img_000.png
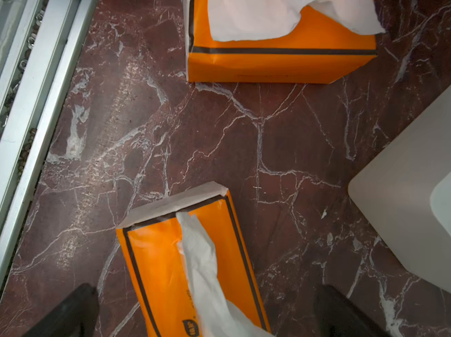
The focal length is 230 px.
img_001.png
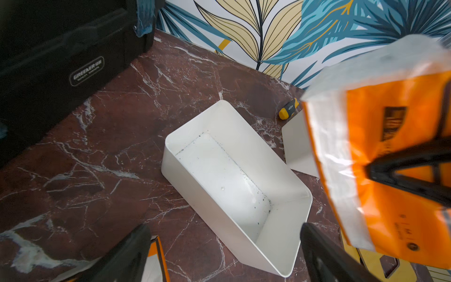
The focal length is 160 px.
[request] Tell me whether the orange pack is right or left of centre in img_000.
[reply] left
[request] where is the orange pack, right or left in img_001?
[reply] right
